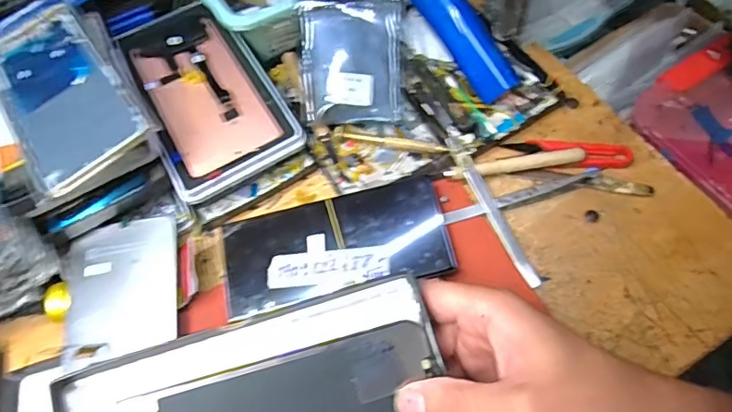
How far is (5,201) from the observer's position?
0.348m

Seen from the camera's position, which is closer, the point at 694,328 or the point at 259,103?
the point at 694,328

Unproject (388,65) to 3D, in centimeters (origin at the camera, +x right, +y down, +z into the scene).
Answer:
(1.9, -11.7, 43.1)

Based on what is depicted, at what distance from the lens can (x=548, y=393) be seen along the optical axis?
0.234 metres

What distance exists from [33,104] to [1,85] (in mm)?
36

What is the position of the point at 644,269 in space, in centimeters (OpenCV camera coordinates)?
(20.1, 4.6, 36.9)

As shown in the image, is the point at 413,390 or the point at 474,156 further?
the point at 474,156

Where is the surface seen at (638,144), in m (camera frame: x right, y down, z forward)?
(0.221, -0.050, 0.415)

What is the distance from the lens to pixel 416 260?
36.5 cm

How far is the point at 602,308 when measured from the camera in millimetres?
361

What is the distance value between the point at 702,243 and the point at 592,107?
13.8 cm

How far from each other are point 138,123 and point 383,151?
184 millimetres

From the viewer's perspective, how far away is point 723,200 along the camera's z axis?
418mm

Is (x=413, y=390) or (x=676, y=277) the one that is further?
(x=676, y=277)

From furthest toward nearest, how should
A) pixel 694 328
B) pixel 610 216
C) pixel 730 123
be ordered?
pixel 730 123, pixel 610 216, pixel 694 328

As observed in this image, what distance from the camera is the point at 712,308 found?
351 mm

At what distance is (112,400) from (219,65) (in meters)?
0.273

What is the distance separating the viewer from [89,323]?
14.53 inches

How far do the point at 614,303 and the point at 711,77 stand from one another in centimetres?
25.6

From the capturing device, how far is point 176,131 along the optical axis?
1.338ft

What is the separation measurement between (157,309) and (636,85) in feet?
1.661

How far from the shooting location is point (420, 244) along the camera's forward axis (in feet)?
1.202

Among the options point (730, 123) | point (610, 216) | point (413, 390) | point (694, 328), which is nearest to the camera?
point (413, 390)
